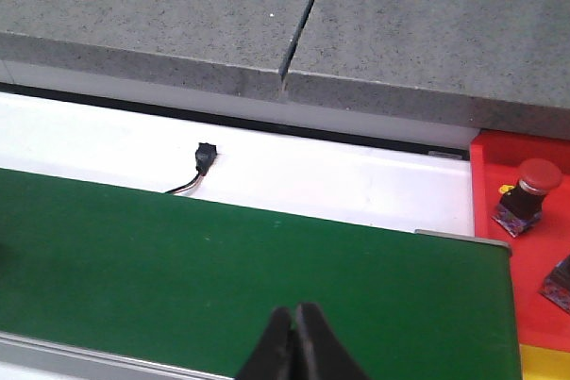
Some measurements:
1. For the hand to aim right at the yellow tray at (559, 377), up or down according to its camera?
down
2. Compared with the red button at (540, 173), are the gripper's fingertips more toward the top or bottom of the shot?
bottom
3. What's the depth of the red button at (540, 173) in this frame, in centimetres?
42.0
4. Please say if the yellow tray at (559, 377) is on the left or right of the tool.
right
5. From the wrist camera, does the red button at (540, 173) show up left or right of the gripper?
right
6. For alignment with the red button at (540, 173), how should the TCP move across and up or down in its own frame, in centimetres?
21.8 right and 4.2 down
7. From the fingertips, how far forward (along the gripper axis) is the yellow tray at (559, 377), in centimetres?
21.3
